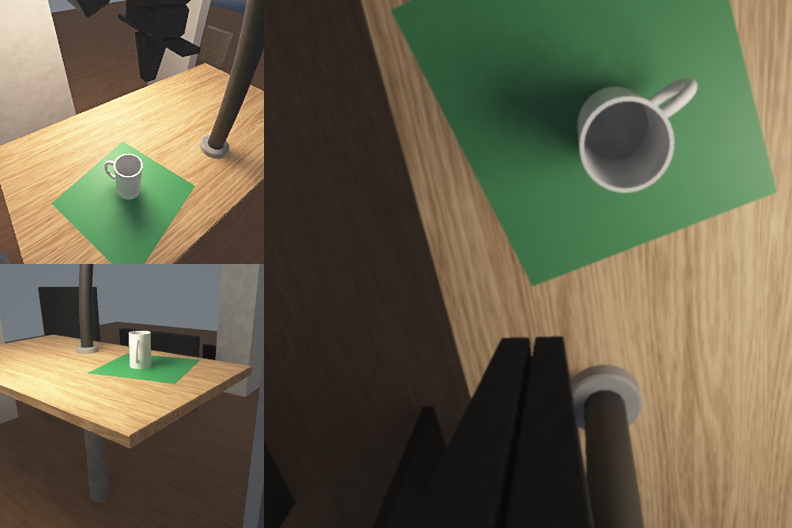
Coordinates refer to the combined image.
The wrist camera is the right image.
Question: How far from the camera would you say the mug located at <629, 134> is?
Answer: 43.7 cm

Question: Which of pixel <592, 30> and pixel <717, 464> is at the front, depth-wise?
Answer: pixel <592, 30>

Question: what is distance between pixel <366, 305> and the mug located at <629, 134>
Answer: 111.6 cm

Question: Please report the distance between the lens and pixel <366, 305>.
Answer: 138.1 cm

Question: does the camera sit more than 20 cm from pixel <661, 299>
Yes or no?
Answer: yes

